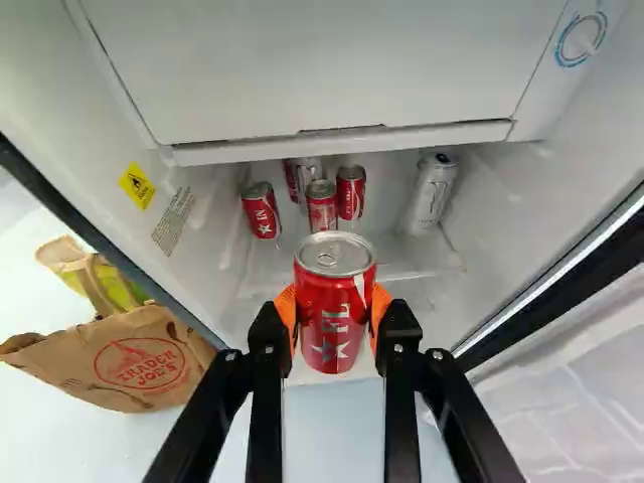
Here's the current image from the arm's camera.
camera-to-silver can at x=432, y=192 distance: 41.1 centimetres
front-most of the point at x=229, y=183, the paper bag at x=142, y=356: the point at x=229, y=183
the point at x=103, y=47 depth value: 15.3 centimetres
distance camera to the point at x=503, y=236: 32.5 centimetres
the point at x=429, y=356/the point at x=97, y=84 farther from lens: the point at x=97, y=84
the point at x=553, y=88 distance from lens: 20.4 centimetres
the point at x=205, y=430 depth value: 9.2 centimetres
